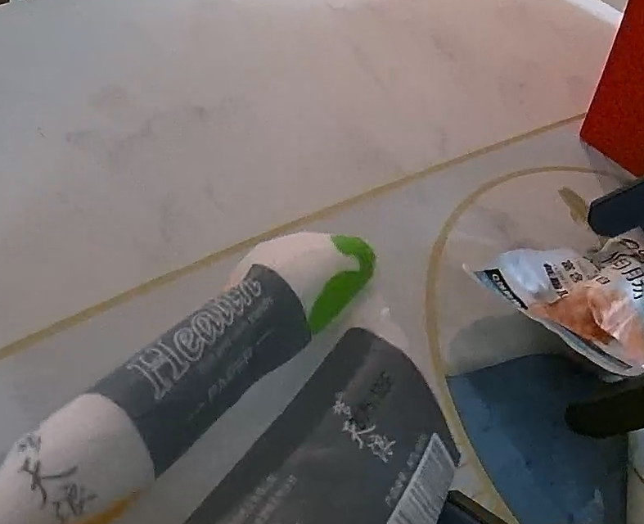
depth of the spot at (465, 388)
I need it in inches.
7.7
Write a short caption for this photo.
Packaged goods lie on a pale marble-look surface decorated with gold lines.
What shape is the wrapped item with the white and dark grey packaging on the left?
A long cylinder
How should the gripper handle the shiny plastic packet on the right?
Grip it gently so the thin plastic doesn't tear and the contents aren't crushed.
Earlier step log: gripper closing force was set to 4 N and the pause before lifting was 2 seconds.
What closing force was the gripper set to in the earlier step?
4 N
